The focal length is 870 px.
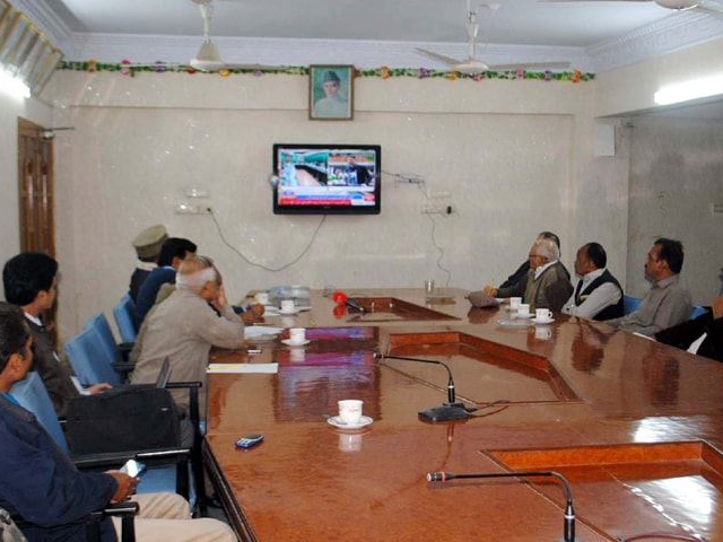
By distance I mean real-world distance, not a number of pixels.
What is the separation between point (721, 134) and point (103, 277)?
20.0ft

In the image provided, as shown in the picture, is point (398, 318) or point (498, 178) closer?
point (398, 318)

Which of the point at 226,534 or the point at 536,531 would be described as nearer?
the point at 536,531

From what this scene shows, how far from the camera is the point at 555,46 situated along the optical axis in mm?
7988

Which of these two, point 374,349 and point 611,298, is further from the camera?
point 611,298

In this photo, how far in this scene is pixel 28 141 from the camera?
262 inches

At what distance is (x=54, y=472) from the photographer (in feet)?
7.15

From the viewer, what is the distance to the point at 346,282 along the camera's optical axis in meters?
8.06

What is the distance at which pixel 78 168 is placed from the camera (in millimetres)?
7643

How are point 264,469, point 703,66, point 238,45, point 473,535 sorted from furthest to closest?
point 238,45 → point 703,66 → point 264,469 → point 473,535

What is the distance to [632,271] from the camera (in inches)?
330

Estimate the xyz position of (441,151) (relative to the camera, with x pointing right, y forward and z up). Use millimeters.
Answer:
(743, 8076, 1113)

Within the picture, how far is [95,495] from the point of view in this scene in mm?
2226

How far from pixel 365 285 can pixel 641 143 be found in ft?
9.70

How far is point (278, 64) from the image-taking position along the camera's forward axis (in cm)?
777

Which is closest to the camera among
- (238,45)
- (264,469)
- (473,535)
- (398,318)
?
(473,535)

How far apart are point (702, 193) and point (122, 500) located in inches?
290

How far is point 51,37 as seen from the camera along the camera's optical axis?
6.95 meters

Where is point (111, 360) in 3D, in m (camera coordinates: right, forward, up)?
(-1.23, 4.25, -0.44)

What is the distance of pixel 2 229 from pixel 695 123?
6.35 meters

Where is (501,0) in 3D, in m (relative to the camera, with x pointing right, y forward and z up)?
(0.99, 6.12, 1.91)

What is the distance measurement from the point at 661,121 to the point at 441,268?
100 inches

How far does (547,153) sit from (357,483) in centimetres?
674
